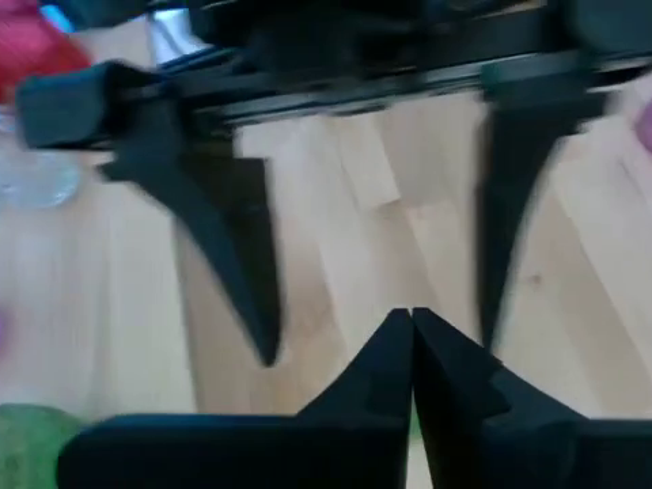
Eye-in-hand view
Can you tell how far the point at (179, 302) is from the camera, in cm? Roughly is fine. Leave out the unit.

28

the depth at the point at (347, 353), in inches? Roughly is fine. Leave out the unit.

16

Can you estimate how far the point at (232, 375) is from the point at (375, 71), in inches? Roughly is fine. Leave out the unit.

14

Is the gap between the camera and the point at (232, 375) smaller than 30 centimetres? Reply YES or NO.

NO.

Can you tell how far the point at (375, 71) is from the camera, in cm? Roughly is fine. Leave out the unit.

12

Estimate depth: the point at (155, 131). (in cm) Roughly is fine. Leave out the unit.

13

